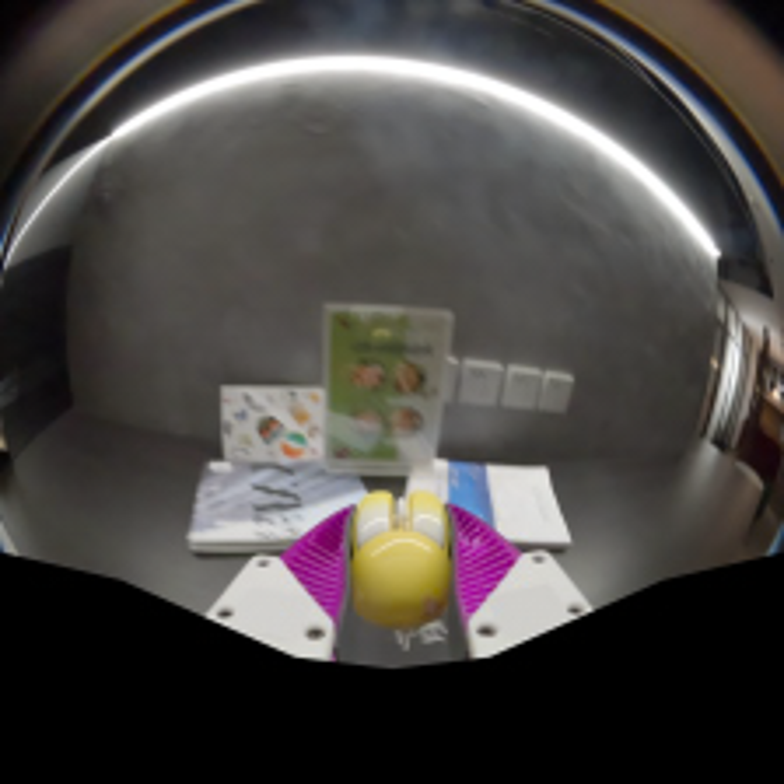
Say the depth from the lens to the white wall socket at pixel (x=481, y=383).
63.0 cm
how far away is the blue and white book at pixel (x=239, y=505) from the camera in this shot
42.5 cm
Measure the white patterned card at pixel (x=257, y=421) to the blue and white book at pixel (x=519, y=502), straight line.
52.9 cm
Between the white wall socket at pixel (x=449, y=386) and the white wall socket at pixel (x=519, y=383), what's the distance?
16.3 cm
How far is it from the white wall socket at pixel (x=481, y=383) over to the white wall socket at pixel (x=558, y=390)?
20.7 cm
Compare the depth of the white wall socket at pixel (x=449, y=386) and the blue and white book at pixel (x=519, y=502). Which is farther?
the white wall socket
